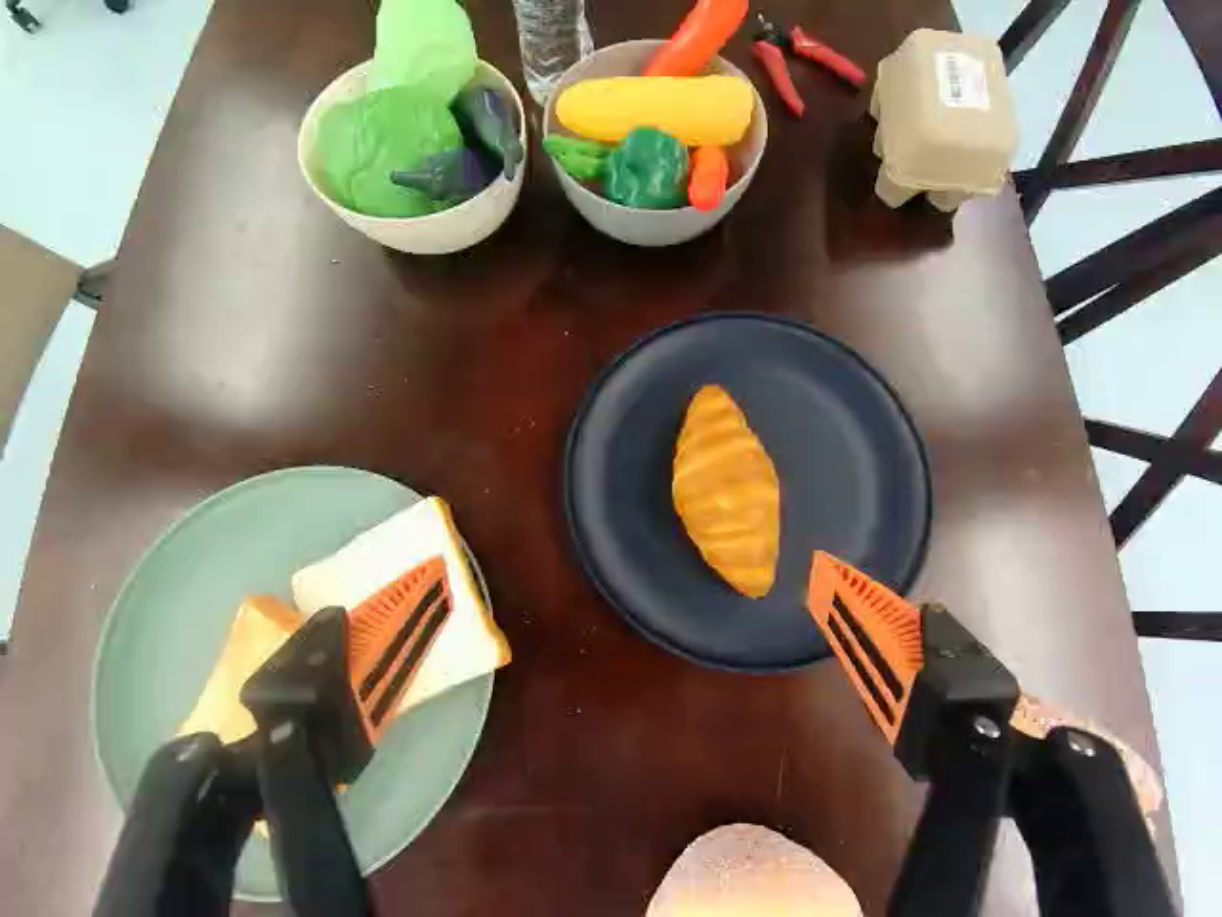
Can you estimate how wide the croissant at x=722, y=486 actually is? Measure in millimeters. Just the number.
66
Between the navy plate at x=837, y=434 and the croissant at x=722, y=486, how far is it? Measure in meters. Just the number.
0.118
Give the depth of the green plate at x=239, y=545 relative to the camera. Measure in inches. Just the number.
12.2
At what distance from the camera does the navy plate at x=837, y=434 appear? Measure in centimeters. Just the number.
33.9
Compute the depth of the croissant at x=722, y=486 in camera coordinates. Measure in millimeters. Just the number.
284
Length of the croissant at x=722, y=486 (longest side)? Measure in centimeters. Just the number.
12.6
